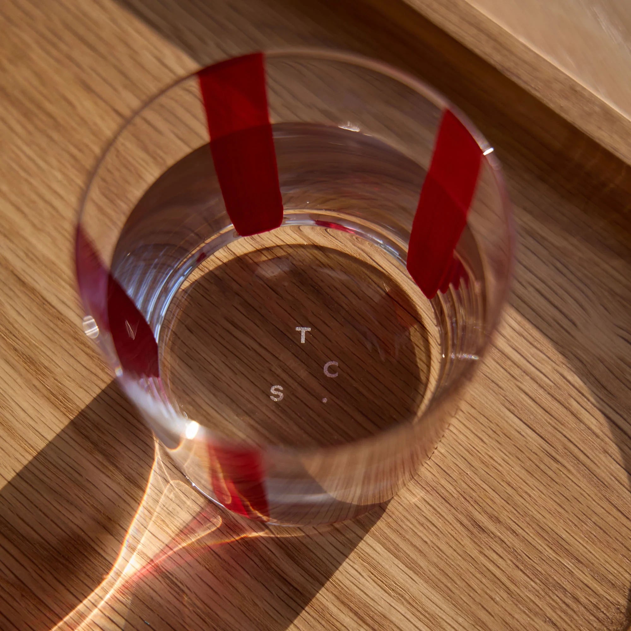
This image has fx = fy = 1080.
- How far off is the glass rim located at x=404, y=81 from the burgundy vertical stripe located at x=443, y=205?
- 29 millimeters.
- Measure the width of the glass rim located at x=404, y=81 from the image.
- 74 millimeters.
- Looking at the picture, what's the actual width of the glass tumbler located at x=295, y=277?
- 88 millimeters.
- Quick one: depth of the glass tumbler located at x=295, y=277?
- 228 millimeters.
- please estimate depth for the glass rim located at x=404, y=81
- 198 millimeters.
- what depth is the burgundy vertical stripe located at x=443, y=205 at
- 216 millimeters.
